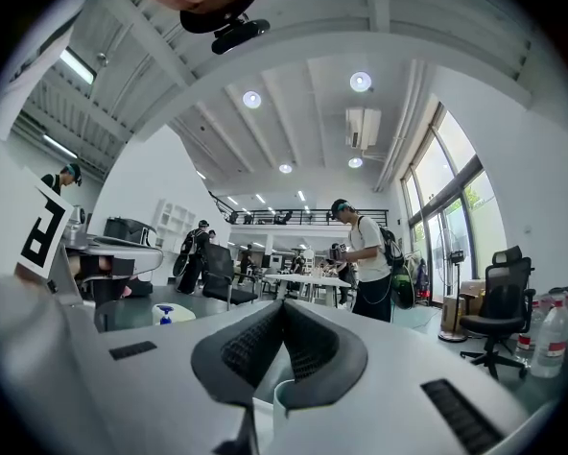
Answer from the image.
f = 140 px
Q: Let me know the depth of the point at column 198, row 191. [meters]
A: Roughly 3.611 meters.
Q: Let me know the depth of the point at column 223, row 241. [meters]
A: Roughly 4.660 meters.
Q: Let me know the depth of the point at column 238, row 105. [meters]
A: Roughly 3.817 meters.
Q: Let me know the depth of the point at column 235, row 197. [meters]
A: Roughly 7.701 meters.
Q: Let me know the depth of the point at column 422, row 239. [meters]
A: Roughly 3.141 meters.
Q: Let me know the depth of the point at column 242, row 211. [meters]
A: Roughly 7.703 meters.
